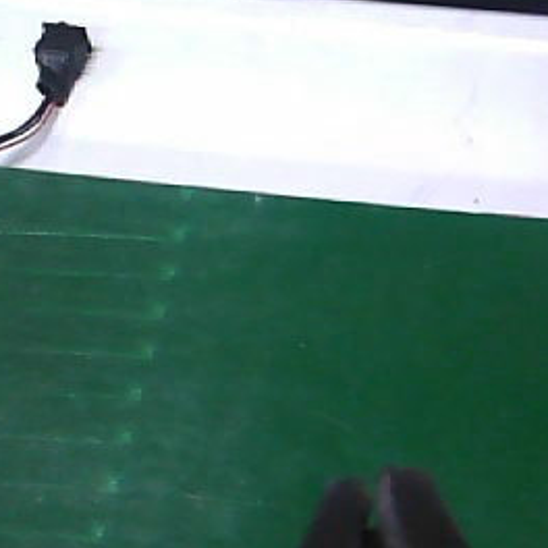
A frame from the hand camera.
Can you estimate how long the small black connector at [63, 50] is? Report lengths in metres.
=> Probably 0.036 metres.
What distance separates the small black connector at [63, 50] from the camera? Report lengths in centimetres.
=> Roughly 47.1 centimetres.
